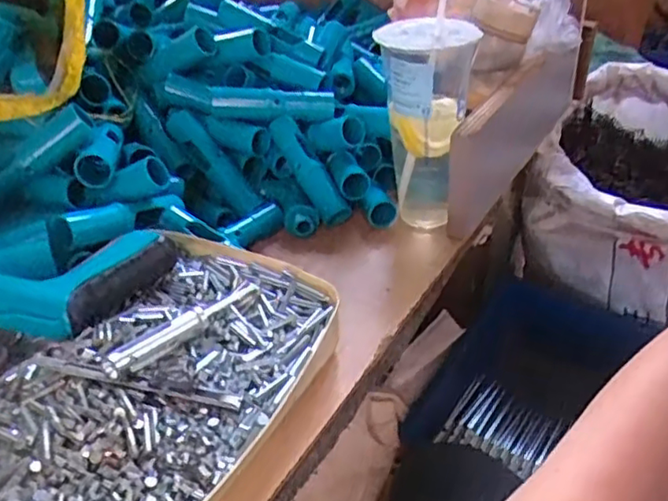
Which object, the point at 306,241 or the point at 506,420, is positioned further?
the point at 506,420

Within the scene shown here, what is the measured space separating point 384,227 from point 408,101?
135mm

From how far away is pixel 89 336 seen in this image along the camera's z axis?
0.451 metres

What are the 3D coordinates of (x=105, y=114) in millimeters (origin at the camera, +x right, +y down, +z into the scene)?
(-219, -130, 639)

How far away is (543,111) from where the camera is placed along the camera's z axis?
1017 millimetres

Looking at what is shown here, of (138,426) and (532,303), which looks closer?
(138,426)

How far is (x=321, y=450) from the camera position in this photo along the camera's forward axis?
42.5 cm

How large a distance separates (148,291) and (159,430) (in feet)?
0.465

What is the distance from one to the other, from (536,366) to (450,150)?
1.148 ft

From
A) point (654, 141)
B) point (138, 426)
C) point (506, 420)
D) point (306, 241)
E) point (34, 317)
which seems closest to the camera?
point (138, 426)

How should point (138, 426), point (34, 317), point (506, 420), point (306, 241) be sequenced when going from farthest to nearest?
point (506, 420)
point (306, 241)
point (34, 317)
point (138, 426)

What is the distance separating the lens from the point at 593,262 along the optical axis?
2.424 ft

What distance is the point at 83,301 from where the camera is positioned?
17.76 inches

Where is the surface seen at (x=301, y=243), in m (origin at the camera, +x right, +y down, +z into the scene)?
(-0.031, -0.007, 0.626)

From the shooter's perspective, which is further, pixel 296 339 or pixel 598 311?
pixel 598 311

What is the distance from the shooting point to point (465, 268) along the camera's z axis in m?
0.764

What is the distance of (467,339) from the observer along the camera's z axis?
0.783 m

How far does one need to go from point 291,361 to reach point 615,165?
2.544 ft

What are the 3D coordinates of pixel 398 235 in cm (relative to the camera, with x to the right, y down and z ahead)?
(6.6, -1.5, 62.9)

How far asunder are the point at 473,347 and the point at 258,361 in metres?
0.422

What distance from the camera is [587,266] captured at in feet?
2.452

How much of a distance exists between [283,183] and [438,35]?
0.735 ft

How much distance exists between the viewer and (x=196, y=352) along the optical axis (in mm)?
438
